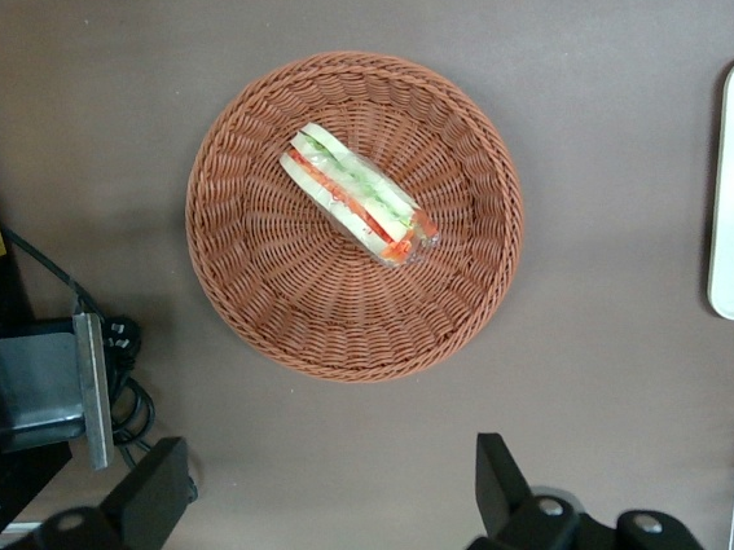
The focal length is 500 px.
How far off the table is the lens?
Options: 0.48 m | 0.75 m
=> 0.48 m
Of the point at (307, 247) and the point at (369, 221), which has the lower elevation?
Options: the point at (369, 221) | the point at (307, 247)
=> the point at (307, 247)
